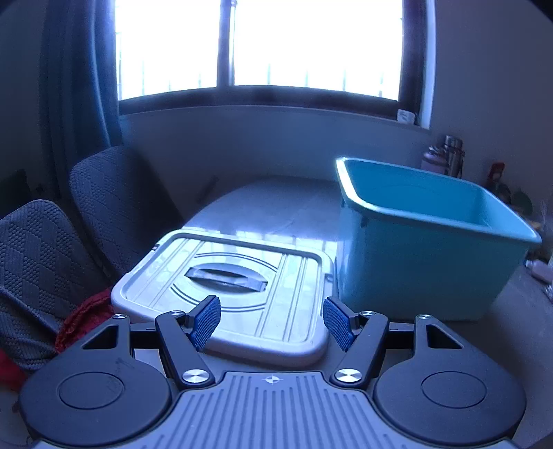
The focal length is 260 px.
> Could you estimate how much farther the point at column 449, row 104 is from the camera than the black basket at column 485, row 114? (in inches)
I don't see the black basket anywhere in the frame.
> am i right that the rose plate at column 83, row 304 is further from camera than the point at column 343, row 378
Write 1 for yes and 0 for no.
I can't see the rose plate here.
